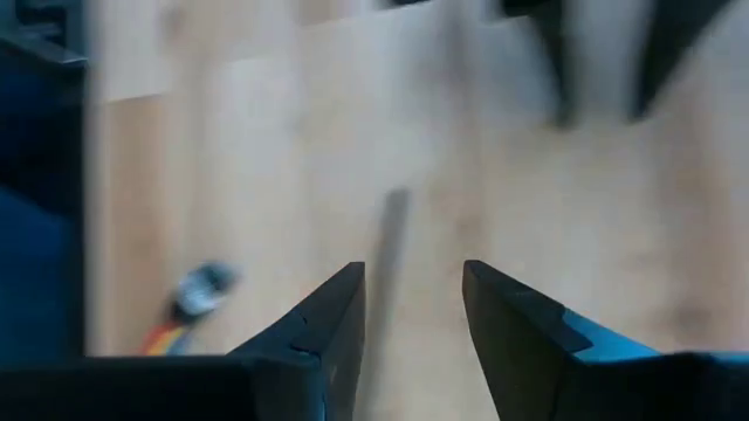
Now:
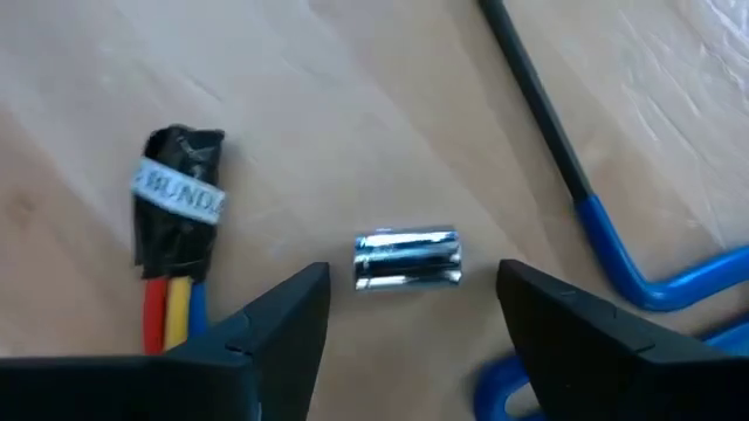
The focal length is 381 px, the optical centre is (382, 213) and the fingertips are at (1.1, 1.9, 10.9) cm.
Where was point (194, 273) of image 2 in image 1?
[187, 326]
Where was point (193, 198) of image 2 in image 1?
[210, 296]
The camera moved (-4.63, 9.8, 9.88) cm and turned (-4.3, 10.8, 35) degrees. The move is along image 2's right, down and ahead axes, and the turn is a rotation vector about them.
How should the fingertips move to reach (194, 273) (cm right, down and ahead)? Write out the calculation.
Same point in image 1: (187, 326)
Lens distortion: small
With the camera's turn undone = (187, 326) rotated by (4.3, -10.8, -35) degrees = (203, 425)
Parallax in y = 425 − 273 = 152 px
Pixels from centre = 425 − 213 = 212 px
Depth = (focal length × move down − pixels from centre × move ahead) ÷ parallax = (381 × 9.8 − 212 × 9.88) ÷ 152 = (3733.8 − 2094.56) ÷ 152 = 1639.24 ÷ 152 = 10.8 cm
Right of the camera = (x − centre x) × depth ÷ focal length = (194 − 382) × 10.8 ÷ 381 = -5.3 cm
Down from the camera = (y − centre y) × depth ÷ focal length = (273 − 213) × 10.8 ÷ 381 = 1.7 cm
From the fingertips = (right, down, depth) − fingertips = (-5.3, 1.7, 10.8) − (1.1, 1.9, 10.9) = (-6.4, -0.2, -0.1) cm
Would closing now pinch that exact spot? no
